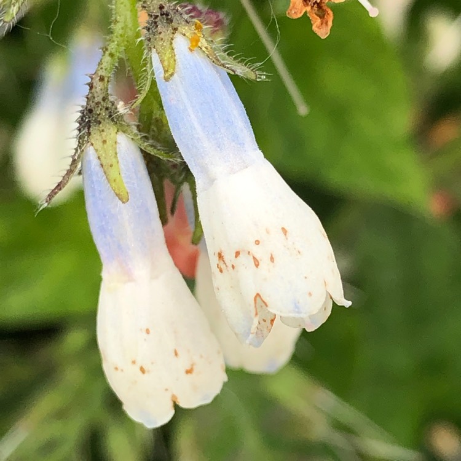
Relative to the camera, the flower bud located at column 54, row 122 sits at a depth of 3 in.
From where the picture was taken, the pale blue corolla tube located at column 248, row 207 is about 2 in away.
The distance from the camera to the green sepal located at column 109, row 157 is 2 in.
